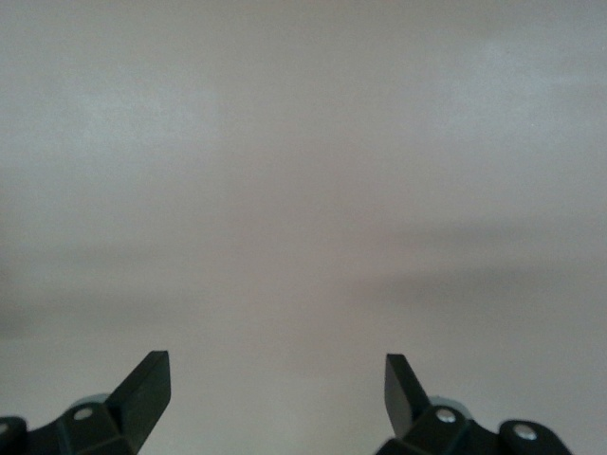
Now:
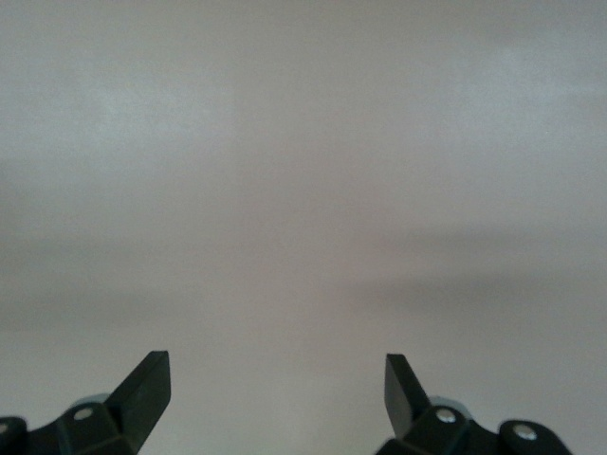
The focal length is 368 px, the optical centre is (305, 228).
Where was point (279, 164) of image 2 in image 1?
[265, 165]
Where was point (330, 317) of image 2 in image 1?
[322, 315]
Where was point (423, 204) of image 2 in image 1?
[411, 200]
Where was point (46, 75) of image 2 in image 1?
[29, 83]
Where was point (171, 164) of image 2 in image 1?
[157, 168]
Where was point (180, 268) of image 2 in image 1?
[170, 272]
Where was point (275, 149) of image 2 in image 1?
[260, 150]
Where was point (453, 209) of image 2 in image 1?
[441, 204]
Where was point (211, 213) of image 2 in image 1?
[199, 216]
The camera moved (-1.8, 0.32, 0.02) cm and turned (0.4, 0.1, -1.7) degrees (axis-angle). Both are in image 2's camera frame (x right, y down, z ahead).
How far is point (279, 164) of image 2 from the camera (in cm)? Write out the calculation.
Match in image 1: (265, 165)
Lens distortion: small
Corrected for the turn = (265, 165) rotated by (-0.4, -0.1, 1.7) degrees = (266, 166)
Shift in x = 266 - 279 = -13 px
Pixels from centre = 266 - 305 = -39 px
Depth = (focal length * move right - pixels from centre * move ahead) / shift = (368 * (-1.8) - (-39) * 0.02) / (-13) = (-662.4 - (-0.78)) / (-13) = -661.62 / (-13) = 50.9 cm
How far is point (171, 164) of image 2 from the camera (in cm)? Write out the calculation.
Match in image 1: (157, 168)
Lens distortion: small
Corrected for the turn = (157, 168) rotated by (-0.4, -0.1, 1.7) degrees = (158, 166)
Shift in x = 158 - 171 = -13 px
Pixels from centre = 158 - 305 = -147 px
Depth = (focal length * move right - pixels from centre * move ahead) / shift = (368 * (-1.8) - (-147) * 0.02) / (-13) = (-662.4 - (-2.94)) / (-13) = -659.46 / (-13) = 50.7 cm
